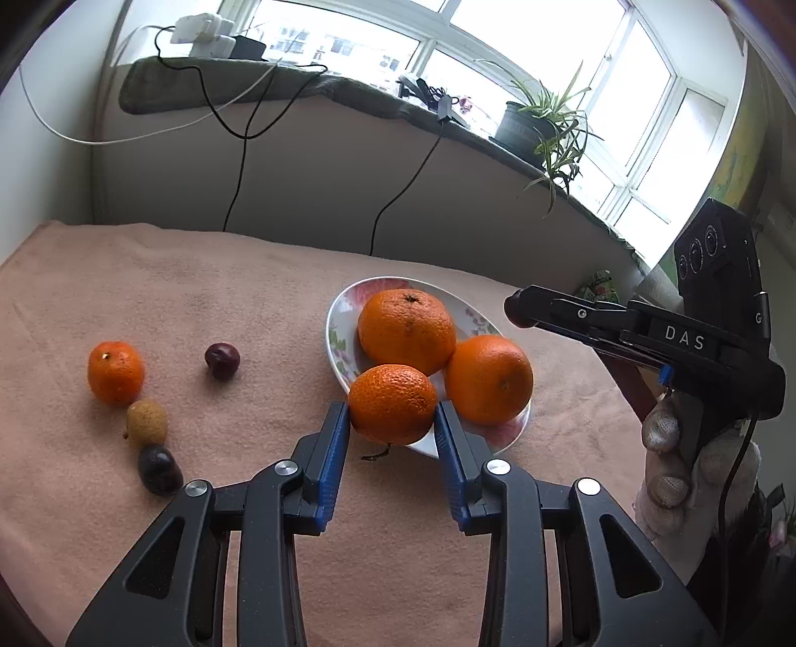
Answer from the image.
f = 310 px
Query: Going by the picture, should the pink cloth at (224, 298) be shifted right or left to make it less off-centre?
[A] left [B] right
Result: B
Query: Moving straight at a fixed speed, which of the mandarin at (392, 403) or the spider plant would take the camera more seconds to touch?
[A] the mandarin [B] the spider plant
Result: B
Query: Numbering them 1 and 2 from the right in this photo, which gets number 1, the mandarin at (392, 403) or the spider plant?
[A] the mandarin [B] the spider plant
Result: B
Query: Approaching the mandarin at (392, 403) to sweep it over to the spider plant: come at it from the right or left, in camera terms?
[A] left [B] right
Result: A
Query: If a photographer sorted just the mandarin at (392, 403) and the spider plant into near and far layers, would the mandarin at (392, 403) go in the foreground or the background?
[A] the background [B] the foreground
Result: B
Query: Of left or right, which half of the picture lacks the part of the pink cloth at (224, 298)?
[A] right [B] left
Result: A
